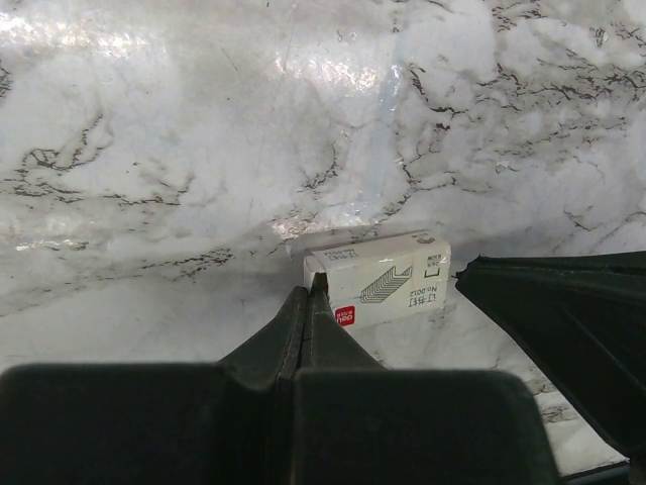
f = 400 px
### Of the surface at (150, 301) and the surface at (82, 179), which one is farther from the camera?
the surface at (150, 301)

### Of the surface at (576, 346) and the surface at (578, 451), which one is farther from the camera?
the surface at (578, 451)

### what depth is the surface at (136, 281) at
0.140 m

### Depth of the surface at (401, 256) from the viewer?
0.151 m

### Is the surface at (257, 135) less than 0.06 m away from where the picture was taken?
no

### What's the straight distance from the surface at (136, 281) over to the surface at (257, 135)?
0.067 m

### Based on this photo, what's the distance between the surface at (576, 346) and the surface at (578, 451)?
0.209 m

